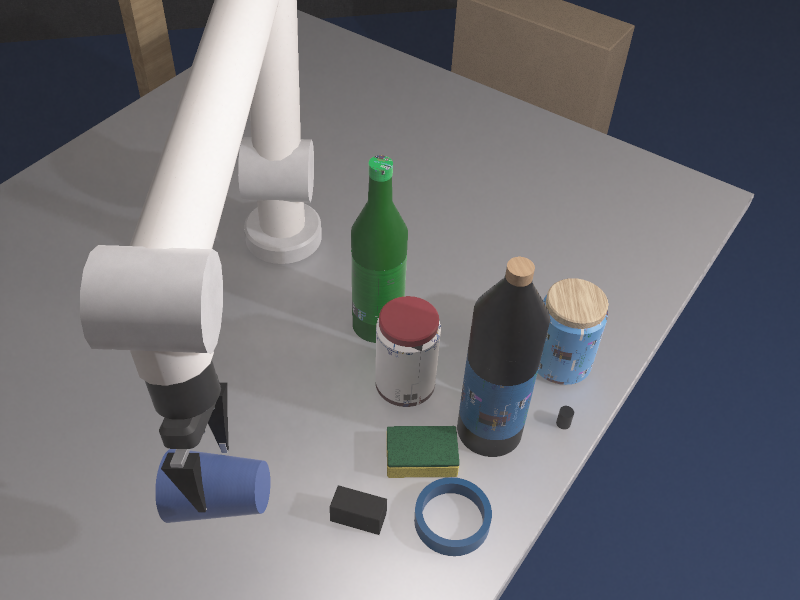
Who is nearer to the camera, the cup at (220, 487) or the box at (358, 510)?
The cup.
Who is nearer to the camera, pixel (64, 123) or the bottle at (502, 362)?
The bottle at (502, 362).
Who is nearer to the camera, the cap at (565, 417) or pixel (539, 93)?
The cap at (565, 417).
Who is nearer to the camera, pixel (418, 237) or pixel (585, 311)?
Pixel (585, 311).
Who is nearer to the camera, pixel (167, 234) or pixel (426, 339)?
Pixel (167, 234).
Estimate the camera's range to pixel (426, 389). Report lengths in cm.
Around 115cm.
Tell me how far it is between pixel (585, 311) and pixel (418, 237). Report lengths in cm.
Around 37cm.
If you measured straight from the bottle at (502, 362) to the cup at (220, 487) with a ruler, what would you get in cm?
Around 34cm.
